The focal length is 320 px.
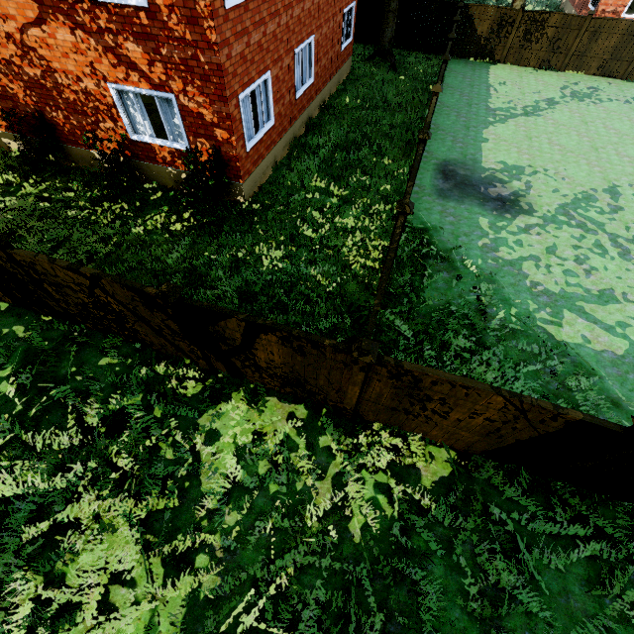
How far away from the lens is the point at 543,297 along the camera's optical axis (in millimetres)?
8141

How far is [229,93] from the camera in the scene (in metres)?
7.65

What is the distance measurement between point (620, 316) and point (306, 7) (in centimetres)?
1299

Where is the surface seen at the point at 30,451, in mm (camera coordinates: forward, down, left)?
(5773, 2445, 5223)

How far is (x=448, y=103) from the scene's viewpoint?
15242 millimetres

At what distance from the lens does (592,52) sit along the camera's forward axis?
57.2 feet

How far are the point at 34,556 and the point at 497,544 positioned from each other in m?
7.20

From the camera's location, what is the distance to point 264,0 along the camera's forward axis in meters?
8.02

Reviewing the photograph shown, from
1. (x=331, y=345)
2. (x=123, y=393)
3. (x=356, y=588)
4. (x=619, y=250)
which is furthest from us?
(x=619, y=250)

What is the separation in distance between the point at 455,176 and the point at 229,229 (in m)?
8.25

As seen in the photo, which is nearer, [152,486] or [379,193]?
[152,486]

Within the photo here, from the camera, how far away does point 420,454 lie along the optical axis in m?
5.67

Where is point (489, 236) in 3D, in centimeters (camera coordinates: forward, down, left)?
(952, -243, -519)

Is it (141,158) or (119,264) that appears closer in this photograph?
(119,264)

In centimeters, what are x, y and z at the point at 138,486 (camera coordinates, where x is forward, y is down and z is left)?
(534, 286, 301)

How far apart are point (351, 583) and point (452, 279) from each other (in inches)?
272

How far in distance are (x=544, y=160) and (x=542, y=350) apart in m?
9.33

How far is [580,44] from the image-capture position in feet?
56.8

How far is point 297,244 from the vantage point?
9.01m

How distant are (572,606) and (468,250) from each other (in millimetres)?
7650

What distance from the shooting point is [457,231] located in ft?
31.6

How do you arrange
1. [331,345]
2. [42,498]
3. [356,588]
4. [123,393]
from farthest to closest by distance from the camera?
1. [123,393]
2. [42,498]
3. [356,588]
4. [331,345]

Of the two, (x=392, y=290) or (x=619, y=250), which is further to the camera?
(x=619, y=250)
